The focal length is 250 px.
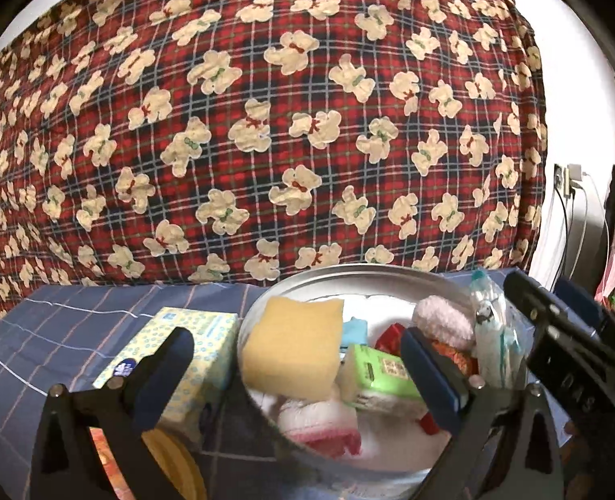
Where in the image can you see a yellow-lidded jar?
[173, 463]

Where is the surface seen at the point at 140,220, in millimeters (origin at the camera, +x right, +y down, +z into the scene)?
(-260, -49, 320)

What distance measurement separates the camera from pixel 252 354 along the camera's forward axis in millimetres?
136

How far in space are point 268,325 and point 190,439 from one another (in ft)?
0.354

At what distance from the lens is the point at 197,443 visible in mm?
131

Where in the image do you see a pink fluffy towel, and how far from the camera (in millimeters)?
(444, 320), 188 millimeters

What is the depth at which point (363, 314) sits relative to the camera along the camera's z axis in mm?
305

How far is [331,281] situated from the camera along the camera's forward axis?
0.323 m

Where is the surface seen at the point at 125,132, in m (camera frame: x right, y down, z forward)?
(-0.268, -0.179, 0.263)

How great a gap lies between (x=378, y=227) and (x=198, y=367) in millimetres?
340

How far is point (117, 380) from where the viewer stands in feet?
0.188

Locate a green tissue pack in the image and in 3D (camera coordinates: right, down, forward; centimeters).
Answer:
(380, 372), at (4.9, 8.0, 14.4)

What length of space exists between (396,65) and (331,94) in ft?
0.440

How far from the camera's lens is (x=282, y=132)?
315mm

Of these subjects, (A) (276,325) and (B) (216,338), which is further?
(B) (216,338)

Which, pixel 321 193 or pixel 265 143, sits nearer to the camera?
pixel 265 143

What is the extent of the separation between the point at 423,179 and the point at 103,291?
0.614 m

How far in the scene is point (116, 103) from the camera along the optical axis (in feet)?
0.795

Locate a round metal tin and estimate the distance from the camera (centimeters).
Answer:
(343, 271), 32.5 centimeters

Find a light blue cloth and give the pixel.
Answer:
(353, 332)

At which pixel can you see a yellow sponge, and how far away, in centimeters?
(293, 348), 13.8 centimeters

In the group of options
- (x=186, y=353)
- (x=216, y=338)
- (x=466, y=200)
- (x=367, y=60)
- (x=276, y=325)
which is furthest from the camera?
(x=466, y=200)

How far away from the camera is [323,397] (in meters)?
0.135
